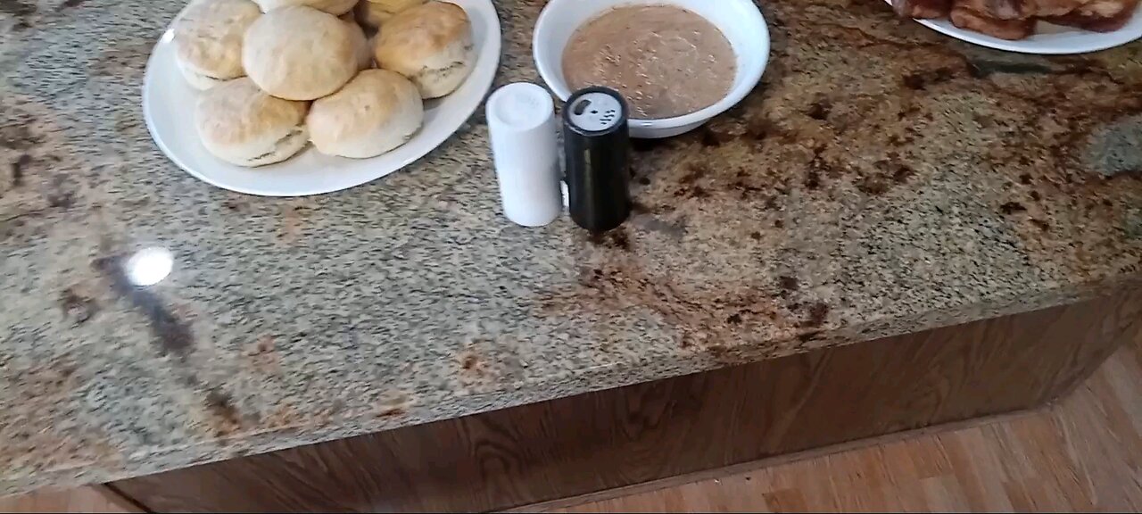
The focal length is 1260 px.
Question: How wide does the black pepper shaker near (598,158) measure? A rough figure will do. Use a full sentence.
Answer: For the black pepper shaker near (598,158), the width is 4 cm.

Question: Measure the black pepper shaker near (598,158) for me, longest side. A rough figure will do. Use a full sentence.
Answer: A ruler laid along the black pepper shaker near (598,158) would read about 9 cm.

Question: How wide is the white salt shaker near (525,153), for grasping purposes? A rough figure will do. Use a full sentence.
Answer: The estimated width of the white salt shaker near (525,153) is 4 cm.

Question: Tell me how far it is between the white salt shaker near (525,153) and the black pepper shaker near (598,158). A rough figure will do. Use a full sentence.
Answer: The straight-line distance between the white salt shaker near (525,153) and the black pepper shaker near (598,158) is 4 cm.

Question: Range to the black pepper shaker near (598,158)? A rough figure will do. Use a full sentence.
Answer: The black pepper shaker near (598,158) has a depth from the camera of 77 cm.

